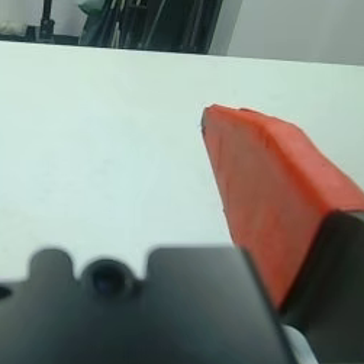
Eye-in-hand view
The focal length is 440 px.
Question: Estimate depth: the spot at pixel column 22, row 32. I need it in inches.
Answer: 112.8

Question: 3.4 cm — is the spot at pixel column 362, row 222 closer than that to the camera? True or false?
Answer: False

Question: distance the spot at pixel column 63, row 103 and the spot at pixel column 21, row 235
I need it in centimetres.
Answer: 23.1

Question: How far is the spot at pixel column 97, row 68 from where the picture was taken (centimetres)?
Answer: 56.6

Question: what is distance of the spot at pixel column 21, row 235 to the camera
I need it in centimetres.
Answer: 22.7

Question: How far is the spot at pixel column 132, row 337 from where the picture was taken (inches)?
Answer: 2.0

